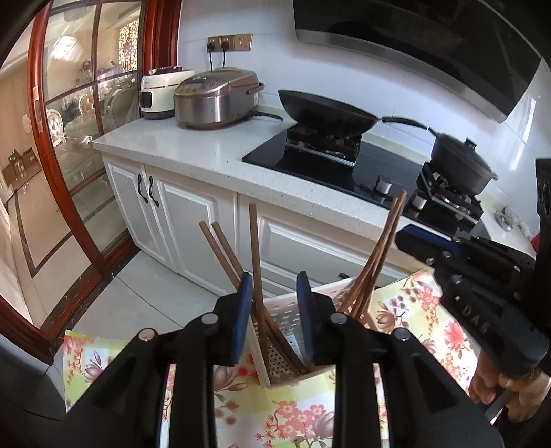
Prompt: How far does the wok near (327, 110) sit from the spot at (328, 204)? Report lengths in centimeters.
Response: 23.5cm.

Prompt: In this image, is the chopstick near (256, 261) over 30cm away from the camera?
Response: No.

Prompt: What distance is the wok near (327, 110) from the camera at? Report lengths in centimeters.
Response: 43.7cm.

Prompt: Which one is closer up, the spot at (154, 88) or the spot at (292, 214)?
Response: The spot at (292, 214).

